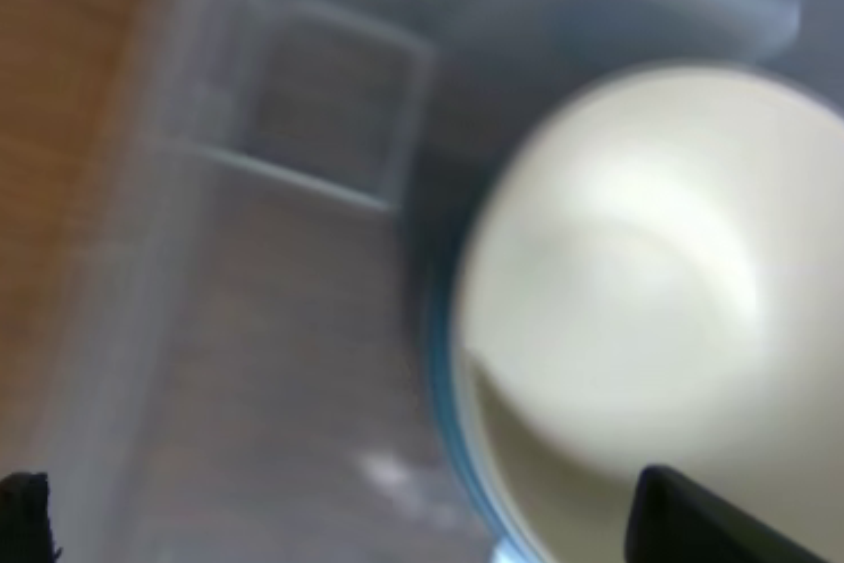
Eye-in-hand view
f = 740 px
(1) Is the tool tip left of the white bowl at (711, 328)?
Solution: yes
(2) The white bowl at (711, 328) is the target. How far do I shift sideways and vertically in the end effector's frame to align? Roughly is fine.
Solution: It's 6 in to the right and 3 in down.
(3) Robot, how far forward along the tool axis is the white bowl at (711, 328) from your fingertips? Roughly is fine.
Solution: Estimated 6 in.
